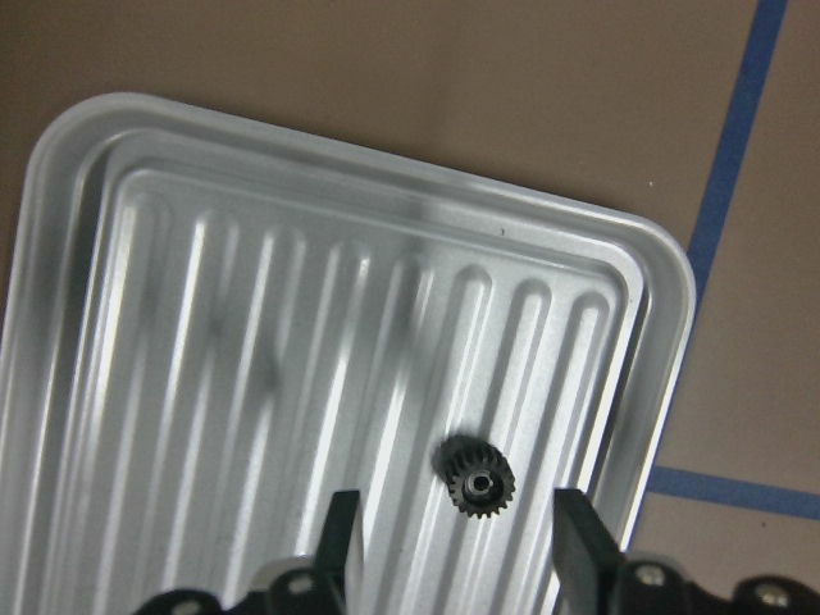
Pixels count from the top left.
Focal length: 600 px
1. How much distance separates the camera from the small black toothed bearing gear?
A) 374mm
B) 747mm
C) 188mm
C
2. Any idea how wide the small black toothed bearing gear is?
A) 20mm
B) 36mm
A
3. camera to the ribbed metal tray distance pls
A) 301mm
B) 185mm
B
